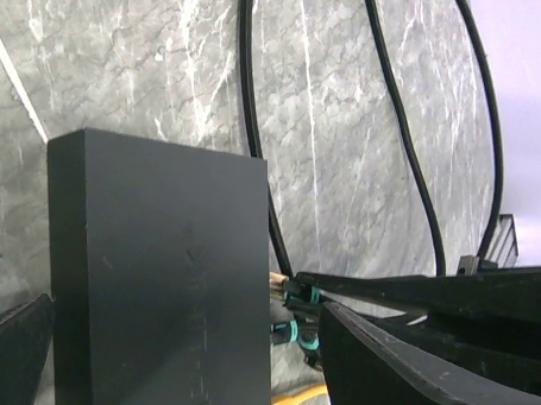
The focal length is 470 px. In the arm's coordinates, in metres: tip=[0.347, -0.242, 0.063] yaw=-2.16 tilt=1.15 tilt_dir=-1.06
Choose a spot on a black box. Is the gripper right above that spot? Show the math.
Black box: at (159, 247)
Going straight down, the gripper lands at: (138, 308)
Offset right in the picture ≈ 0.009 m
Offset up in the picture ≈ 0.023 m
Picture right, in the arm's axes = (cos(yaw), sin(yaw)) = (cos(-2.16), sin(-2.16)) = (-0.556, -0.831)
Picture up, in the arm's axes = (-sin(yaw), cos(yaw)) = (0.831, -0.556)
Move = offset right · picture right + offset up · picture up = 0.009 · (-0.556, -0.831) + 0.023 · (0.831, -0.556) = (0.014, -0.020) m
Goal = tip + move = (0.347, -0.242) + (0.014, -0.020) = (0.361, -0.262) m
Length of the move = √(0.014² + (-0.020)²) = 0.024 m
Lined up (within 0.02 m)? 0.024 ≥ 0.02, so no
